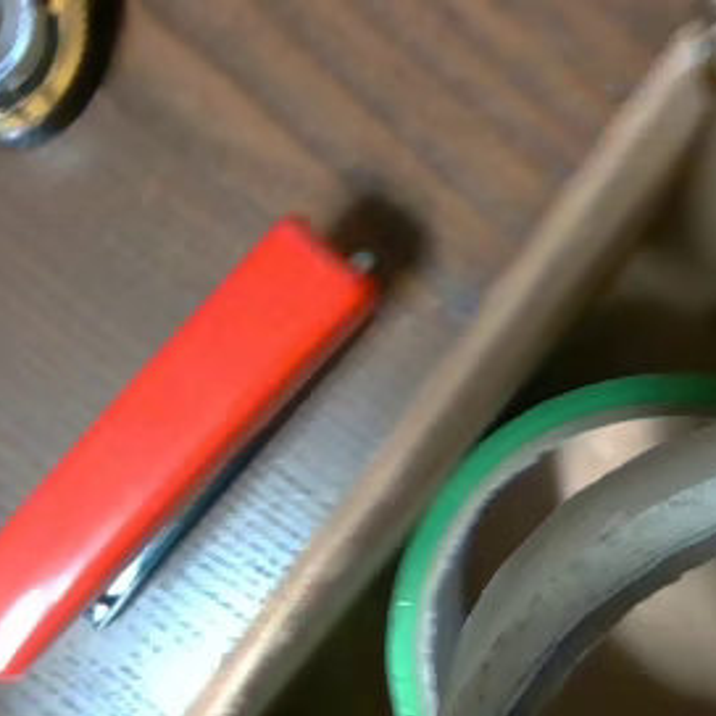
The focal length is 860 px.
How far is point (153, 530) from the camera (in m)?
0.15
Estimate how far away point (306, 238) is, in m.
0.15
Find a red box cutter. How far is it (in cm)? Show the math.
Position in the image: (264, 330)
Opposite edges: (106, 413), (197, 493)
Size in pixels = √((197 - 106)² + (493 - 413)²) = 121 px
Real size ≈ 2.1 cm
Distance from the camera = focal length · real size / size in pixels = 860 · 2.1 / 121 = 14.9 cm
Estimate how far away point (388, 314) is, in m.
0.18
